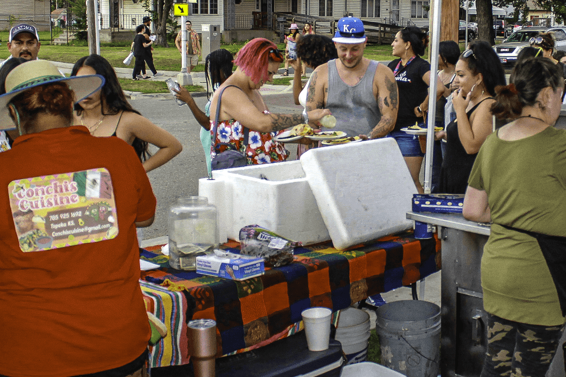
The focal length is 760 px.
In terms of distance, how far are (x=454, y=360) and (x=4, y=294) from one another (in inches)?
102

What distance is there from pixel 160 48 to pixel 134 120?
3092cm

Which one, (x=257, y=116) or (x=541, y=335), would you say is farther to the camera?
(x=257, y=116)

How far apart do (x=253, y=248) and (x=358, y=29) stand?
249 centimetres

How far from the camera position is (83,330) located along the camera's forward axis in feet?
8.74

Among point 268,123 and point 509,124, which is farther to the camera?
point 268,123

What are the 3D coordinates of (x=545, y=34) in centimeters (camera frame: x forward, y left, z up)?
(1014, -364, 213)

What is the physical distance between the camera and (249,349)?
355 centimetres

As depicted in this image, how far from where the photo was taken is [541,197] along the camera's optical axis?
3.04 m

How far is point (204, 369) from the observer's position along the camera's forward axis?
10.6 ft

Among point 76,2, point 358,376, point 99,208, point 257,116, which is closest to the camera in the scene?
point 99,208

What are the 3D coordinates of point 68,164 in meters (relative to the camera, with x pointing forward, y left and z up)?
(2.62, 0.70, 0.08)

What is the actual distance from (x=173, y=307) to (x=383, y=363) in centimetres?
156

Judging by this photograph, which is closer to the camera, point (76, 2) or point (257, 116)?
point (257, 116)

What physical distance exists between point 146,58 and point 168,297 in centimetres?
2013

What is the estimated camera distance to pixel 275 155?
5.02 metres

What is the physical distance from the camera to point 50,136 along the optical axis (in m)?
2.62

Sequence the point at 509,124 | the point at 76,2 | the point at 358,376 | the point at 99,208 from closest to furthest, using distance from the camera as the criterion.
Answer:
the point at 99,208
the point at 509,124
the point at 358,376
the point at 76,2

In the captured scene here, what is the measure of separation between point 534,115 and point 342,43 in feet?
8.79

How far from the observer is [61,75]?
8.76 ft

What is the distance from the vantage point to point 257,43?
16.2 ft

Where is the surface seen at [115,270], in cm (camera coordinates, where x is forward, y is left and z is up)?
(271, 56, -28)

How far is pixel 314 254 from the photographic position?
3.91m
